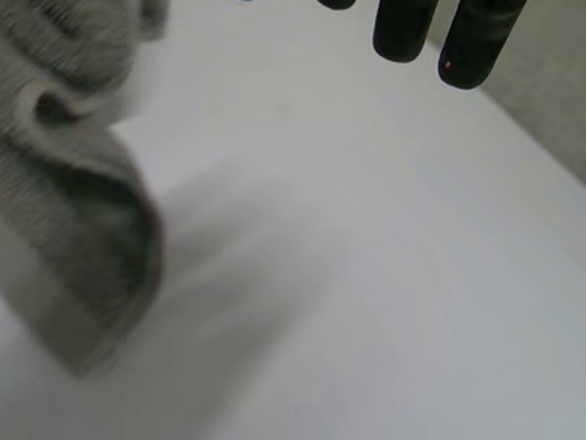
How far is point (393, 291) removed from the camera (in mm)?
386

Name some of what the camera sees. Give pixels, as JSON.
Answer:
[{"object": "towel", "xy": [67, 163]}]

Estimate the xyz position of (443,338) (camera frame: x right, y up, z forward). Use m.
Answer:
(0.094, -0.075, 0.389)

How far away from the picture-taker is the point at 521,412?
1.286ft

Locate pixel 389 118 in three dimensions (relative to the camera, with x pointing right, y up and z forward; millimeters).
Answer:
(80, 85, 513)

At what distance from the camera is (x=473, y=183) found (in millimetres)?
532

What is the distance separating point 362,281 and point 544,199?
0.981ft

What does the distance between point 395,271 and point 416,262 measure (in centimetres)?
2.5

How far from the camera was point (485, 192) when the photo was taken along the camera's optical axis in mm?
536

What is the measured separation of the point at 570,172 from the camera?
0.670 meters

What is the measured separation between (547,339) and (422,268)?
120 mm

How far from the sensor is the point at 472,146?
0.576m

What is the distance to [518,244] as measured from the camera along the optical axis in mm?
513

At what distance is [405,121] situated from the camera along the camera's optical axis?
529 mm

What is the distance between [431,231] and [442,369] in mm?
112

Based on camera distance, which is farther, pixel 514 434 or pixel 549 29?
pixel 549 29

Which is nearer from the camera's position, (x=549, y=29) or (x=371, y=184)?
(x=371, y=184)
